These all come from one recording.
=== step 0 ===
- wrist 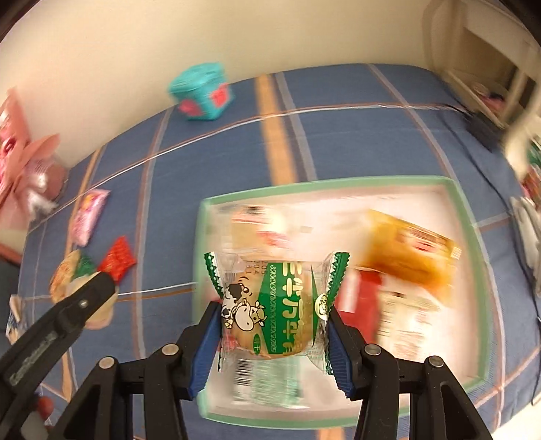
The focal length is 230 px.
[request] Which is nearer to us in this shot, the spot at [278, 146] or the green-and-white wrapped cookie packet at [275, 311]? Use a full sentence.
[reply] Of the two, the spot at [278, 146] and the green-and-white wrapped cookie packet at [275, 311], the one nearest the camera is the green-and-white wrapped cookie packet at [275, 311].
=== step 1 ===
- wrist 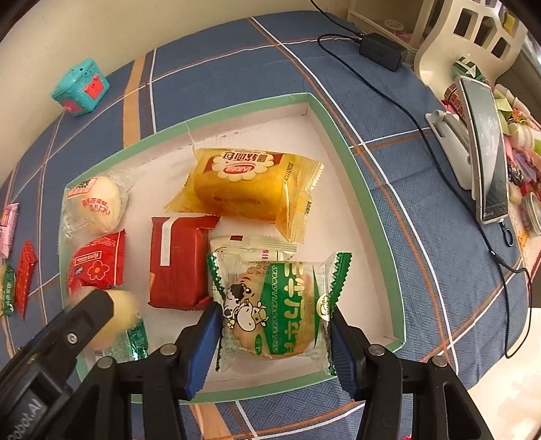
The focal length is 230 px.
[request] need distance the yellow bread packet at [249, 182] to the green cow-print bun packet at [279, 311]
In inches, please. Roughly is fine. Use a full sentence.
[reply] distance from the yellow bread packet at [249, 182] to the green cow-print bun packet at [279, 311] is roughly 3 inches
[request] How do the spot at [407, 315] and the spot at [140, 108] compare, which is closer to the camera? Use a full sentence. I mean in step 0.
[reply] Between the spot at [407, 315] and the spot at [140, 108], the lens is nearest to the spot at [407, 315].
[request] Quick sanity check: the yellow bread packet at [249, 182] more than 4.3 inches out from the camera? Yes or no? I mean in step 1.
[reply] yes
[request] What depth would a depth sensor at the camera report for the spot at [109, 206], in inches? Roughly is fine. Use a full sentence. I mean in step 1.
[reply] The estimated depth of the spot at [109, 206] from the camera is 6 inches.
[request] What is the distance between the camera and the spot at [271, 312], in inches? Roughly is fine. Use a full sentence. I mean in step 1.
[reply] The photo places the spot at [271, 312] at a depth of 4 inches.
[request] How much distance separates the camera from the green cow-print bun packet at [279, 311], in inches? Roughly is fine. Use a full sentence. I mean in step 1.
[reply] The photo places the green cow-print bun packet at [279, 311] at a depth of 4 inches.
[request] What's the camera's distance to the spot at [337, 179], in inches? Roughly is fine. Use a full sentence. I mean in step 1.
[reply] The scene depth at the spot at [337, 179] is 7 inches.
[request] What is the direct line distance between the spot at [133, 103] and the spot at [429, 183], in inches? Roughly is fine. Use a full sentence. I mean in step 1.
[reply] The Euclidean distance from the spot at [133, 103] to the spot at [429, 183] measures 15 inches.
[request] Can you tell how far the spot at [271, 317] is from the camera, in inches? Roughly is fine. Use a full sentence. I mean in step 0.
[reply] The photo places the spot at [271, 317] at a depth of 4 inches.
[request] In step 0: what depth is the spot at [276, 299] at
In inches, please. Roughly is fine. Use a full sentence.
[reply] From where the picture was taken, the spot at [276, 299] is about 4 inches away.
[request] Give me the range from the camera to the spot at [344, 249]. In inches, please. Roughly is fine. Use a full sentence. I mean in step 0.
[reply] The distance from the camera to the spot at [344, 249] is 9 inches.
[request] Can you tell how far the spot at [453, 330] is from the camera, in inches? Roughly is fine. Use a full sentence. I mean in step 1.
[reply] The distance from the camera to the spot at [453, 330] is 6 inches.
